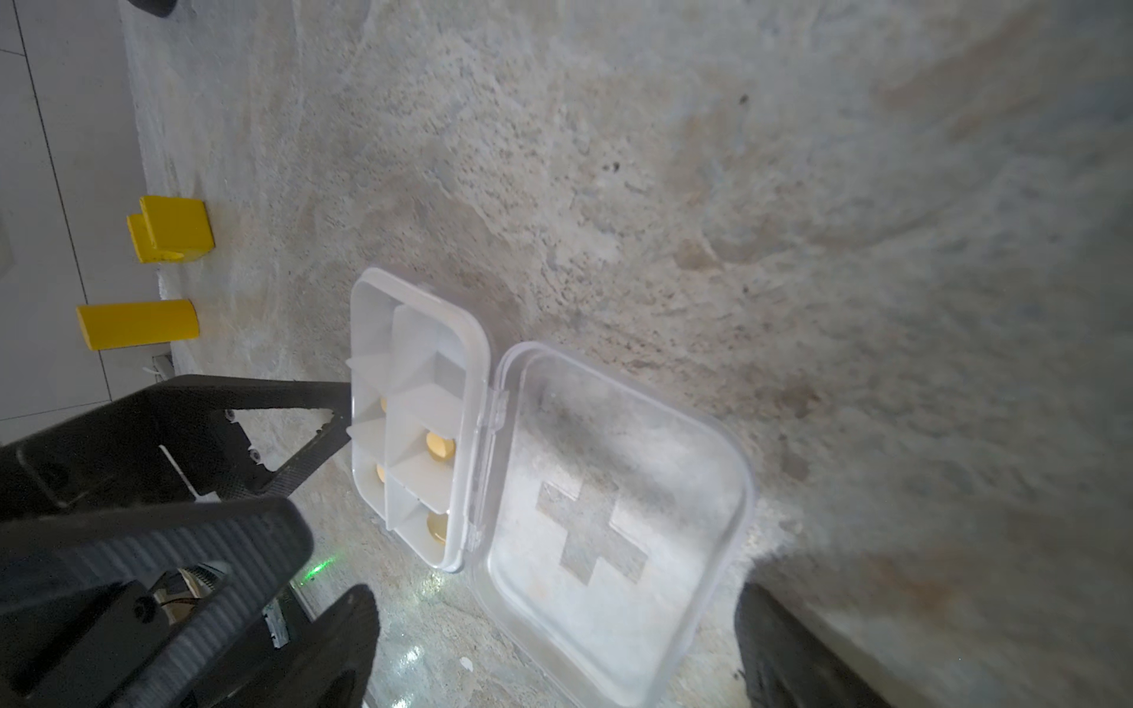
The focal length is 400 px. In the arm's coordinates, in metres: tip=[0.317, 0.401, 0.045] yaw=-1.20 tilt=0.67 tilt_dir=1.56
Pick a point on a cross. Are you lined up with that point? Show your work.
Cross: at (592, 534)
Going straight down, the gripper lands at: (610, 538)
Offset right in the image ≈ -0.006 m
Offset up in the image ≈ -0.001 m
Image right, in the arm's axes = (cos(yaw), sin(yaw)) = (cos(-1.20), sin(-1.20)) = (0.362, -0.932)
Image up, in the arm's axes = (-sin(yaw), cos(yaw)) = (0.932, 0.362)
Move = offset right * image right + offset up * image up = -0.006 * (0.362, -0.932) + (-0.001) * (0.932, 0.362) = (-0.003, 0.005) m
New position = tip + move = (0.317, 0.401) + (-0.003, 0.005) = (0.314, 0.406) m
Distance to move = sqrt((-0.003)^2 + 0.005^2) = 0.006 m
Lined up (within 0.02 m)? 0.006 < 0.02, so yes
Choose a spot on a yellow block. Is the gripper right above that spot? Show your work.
Yellow block: at (172, 230)
Going straight down, the gripper lands at: (610, 538)
Offset right in the image ≈ -0.301 m
Offset up in the image ≈ 0.097 m
Image right, in the arm's axes = (cos(yaw), sin(yaw)) = (cos(-1.20), sin(-1.20)) = (0.362, -0.932)
Image up, in the arm's axes = (-sin(yaw), cos(yaw)) = (0.932, 0.362)
Move = offset right * image right + offset up * image up = -0.301 * (0.362, -0.932) + 0.097 * (0.932, 0.362) = (-0.019, 0.316) m
New position = tip + move = (0.317, 0.401) + (-0.019, 0.316) = (0.298, 0.717) m
Distance to move = sqrt((-0.019)^2 + 0.316^2) = 0.317 m
Lined up (within 0.02 m)? 0.317 >= 0.02, so no
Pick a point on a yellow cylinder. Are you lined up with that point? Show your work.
Yellow cylinder: at (138, 324)
Going straight down, the gripper lands at: (610, 538)
Offset right in the image ≈ -0.380 m
Offset up in the image ≈ 0.037 m
Image right, in the arm's axes = (cos(yaw), sin(yaw)) = (cos(-1.20), sin(-1.20)) = (0.362, -0.932)
Image up, in the arm's axes = (-sin(yaw), cos(yaw)) = (0.932, 0.362)
Move = offset right * image right + offset up * image up = -0.380 * (0.362, -0.932) + 0.037 * (0.932, 0.362) = (-0.103, 0.368) m
New position = tip + move = (0.317, 0.401) + (-0.103, 0.368) = (0.214, 0.769) m
Distance to move = sqrt((-0.103)^2 + 0.368^2) = 0.382 m
Lined up (within 0.02 m)? 0.382 >= 0.02, so no
